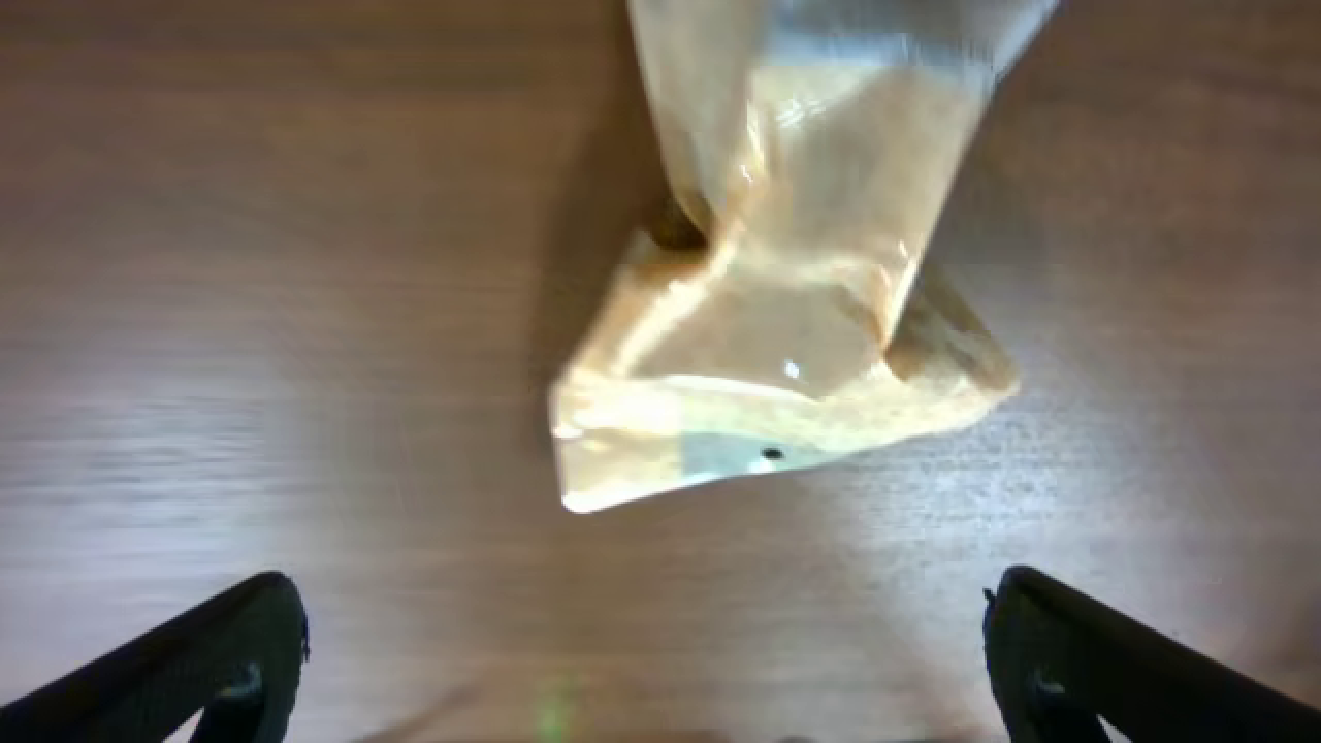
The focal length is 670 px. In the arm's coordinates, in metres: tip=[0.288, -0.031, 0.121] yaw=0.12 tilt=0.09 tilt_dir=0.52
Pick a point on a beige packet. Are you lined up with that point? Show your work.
Beige packet: pixel (777, 353)
Going straight down, the gripper lands at: (629, 335)
Offset right in the image ~ 0.040 m
Offset up in the image ~ -0.001 m
Image right, in the arm's axes = (cos(yaw), sin(yaw)) = (cos(0.12), sin(0.12)) = (0.993, 0.120)
Image up, in the arm's axes = (-sin(yaw), cos(yaw)) = (-0.120, 0.993)
Move = offset right * image right + offset up * image up = 0.040 * (0.993, 0.120) + (-0.001) * (-0.120, 0.993) = (0.040, 0.004) m
Goal = tip + move = (0.288, -0.031) + (0.040, 0.004) = (0.328, -0.027) m
Length of the move = sqrt(0.040**2 + 0.004**2) = 0.040 m
Lined up (within 0.02 m)? 0.040 >= 0.02, so no
